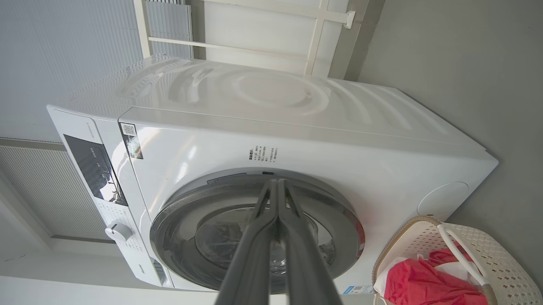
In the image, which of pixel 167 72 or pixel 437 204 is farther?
pixel 167 72

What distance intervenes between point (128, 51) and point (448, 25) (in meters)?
1.254

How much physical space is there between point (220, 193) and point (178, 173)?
0.098 m

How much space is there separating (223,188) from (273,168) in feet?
0.308

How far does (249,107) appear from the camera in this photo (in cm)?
39.8

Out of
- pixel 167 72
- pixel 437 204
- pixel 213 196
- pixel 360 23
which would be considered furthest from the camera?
pixel 360 23

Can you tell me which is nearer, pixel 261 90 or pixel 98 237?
pixel 261 90

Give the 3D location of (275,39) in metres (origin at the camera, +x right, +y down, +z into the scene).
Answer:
(0.023, -0.562, 1.018)

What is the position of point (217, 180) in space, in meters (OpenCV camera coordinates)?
(-0.091, 0.048, 0.353)

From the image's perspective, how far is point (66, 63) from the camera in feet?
3.251

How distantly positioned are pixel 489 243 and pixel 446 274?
100 mm

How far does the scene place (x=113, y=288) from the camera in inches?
55.55

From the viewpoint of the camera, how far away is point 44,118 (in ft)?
3.785

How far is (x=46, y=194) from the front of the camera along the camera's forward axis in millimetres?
1382

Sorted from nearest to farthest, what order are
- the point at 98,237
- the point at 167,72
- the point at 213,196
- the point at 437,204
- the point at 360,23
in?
the point at 213,196 < the point at 437,204 < the point at 167,72 < the point at 360,23 < the point at 98,237

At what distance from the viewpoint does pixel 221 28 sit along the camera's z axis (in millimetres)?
985

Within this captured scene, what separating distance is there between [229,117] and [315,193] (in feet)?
0.648

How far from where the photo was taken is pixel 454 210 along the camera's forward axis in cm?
44.5

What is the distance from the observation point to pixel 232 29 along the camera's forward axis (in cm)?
99.0

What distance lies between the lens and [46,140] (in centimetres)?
123.2

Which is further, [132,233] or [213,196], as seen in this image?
[132,233]

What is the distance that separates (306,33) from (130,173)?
3.233ft

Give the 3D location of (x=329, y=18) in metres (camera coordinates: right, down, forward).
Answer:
(0.272, -0.618, 0.937)
